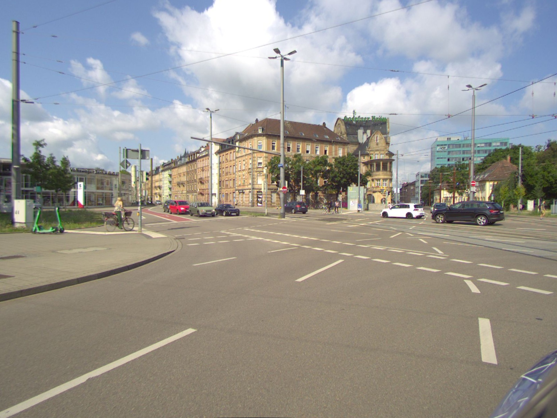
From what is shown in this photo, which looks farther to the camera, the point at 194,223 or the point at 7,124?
the point at 194,223

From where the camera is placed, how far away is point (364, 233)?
16551mm

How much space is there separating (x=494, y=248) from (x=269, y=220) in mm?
16129

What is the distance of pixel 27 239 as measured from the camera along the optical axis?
12.8 meters

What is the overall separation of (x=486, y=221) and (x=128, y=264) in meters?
24.4

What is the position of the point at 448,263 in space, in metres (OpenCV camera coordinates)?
(4.11, 1.27, 8.71)

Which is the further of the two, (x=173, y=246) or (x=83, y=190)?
(x=83, y=190)

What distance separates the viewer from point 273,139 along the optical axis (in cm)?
7515

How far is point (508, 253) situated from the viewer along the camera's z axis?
11160mm

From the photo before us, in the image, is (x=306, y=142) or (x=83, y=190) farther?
(x=306, y=142)

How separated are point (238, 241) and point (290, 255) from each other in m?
4.18

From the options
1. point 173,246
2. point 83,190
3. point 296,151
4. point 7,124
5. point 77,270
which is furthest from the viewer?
point 296,151

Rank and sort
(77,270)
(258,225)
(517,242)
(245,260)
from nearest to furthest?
1. (77,270)
2. (245,260)
3. (517,242)
4. (258,225)

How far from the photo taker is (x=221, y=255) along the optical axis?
984cm

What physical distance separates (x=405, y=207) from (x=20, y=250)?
101 feet

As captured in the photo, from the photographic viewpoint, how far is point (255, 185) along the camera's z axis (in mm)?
74638

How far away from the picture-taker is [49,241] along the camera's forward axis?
41.5 feet

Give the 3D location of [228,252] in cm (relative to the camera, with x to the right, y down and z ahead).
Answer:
(-155, 128, 1059)

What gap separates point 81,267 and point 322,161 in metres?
66.2

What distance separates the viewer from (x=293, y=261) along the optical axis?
8.83 m

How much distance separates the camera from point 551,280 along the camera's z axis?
282 inches

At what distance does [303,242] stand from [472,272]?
20.1 ft

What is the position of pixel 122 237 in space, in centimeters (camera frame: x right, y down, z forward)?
(-679, 120, 1461)
